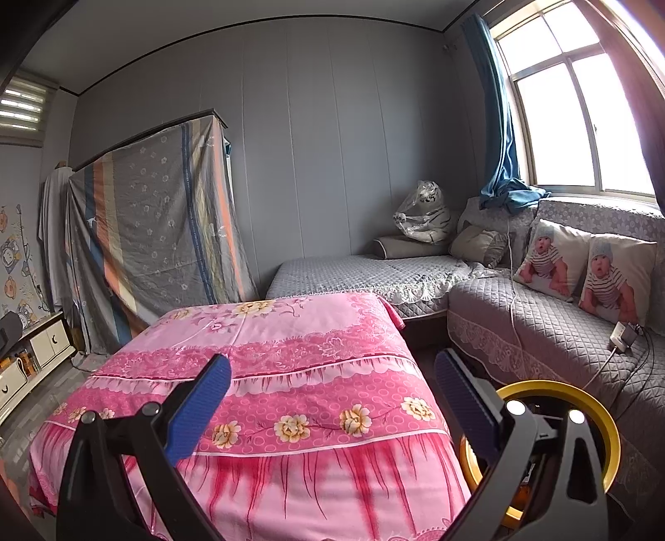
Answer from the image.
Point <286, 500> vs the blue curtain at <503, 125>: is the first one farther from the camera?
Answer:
nope
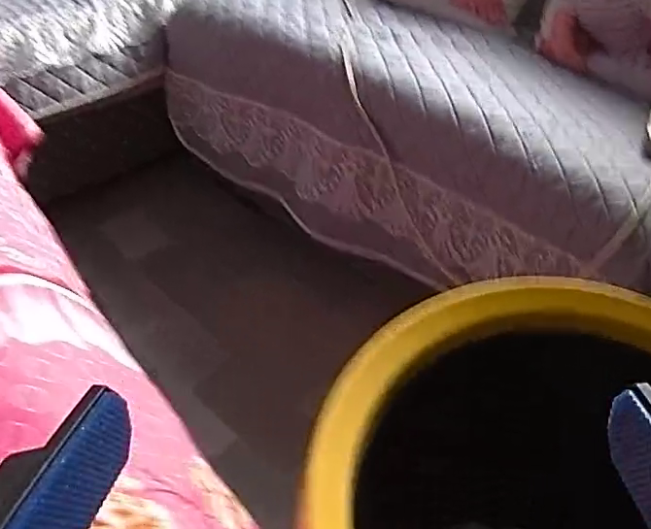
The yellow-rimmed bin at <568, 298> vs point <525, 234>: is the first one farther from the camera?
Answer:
nope
